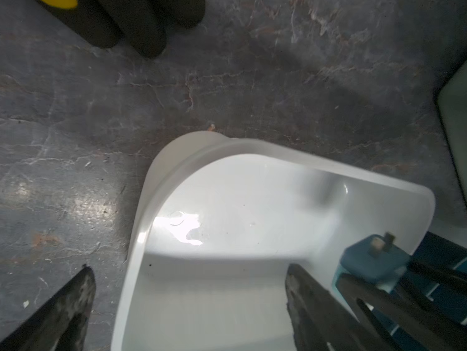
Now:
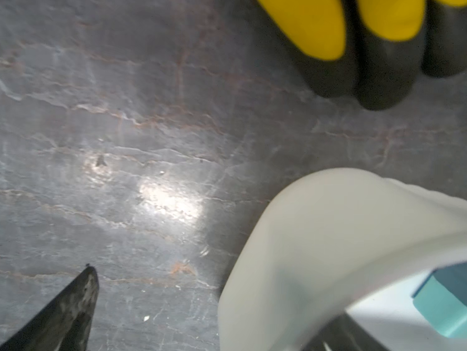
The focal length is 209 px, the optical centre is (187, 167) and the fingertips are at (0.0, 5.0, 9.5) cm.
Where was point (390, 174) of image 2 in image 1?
[203, 115]
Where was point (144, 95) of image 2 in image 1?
out of view
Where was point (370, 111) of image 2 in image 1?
[155, 60]
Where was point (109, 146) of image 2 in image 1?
out of view
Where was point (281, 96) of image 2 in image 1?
[75, 53]
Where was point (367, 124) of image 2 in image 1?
[164, 74]
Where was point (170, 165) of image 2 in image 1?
out of view
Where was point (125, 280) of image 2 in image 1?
out of view
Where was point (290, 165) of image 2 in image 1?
[111, 117]
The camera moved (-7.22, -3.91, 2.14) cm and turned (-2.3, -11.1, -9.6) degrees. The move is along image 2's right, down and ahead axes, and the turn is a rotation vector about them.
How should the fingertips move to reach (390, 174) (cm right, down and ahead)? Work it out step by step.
In image 1: (203, 115)
Lens distortion: small
Corrected for the turn = (203, 115) rotated by (2.3, 11.1, 9.6) degrees = (255, 111)
Parallax in x = 255 - 390 = -135 px
Pixels from centre = 255 - 187 = 68 px
Depth = (focal length × move right - pixels from centre × move ahead) / parallax = (209 × (-7.22) - 68 × 2.14) / (-135) = (-1508.98 - 145.52) / (-135) = -1654.5 / (-135) = 12.3 cm
Right of the camera = (x - centre x) × depth / focal length = (390 - 187) × 12.3 / 209 = 11.9 cm
Down from the camera = (y - centre y) × depth / focal length = (174 - 167) × 12.3 / 209 = 0.4 cm
Offset = (right, down, depth) - fingertips = (11.9, 0.4, 12.3) - (0.0, 5.0, 9.5) = (11.9, -4.6, 2.8) cm
Between the fingers? no
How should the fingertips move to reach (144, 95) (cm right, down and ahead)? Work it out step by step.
In image 1: out of view, so can't triangulate
Depth ≈ 9.5 cm
Right of the camera ≈ -1.9 cm
Down from the camera ≈ -3.1 cm
Offset = (right, down, depth) - fingertips = (-1.9, -3.1, 9.5) - (0.0, 5.0, 9.5) = (-1.9, -8.1, 0.0) cm
Between the fingers? no
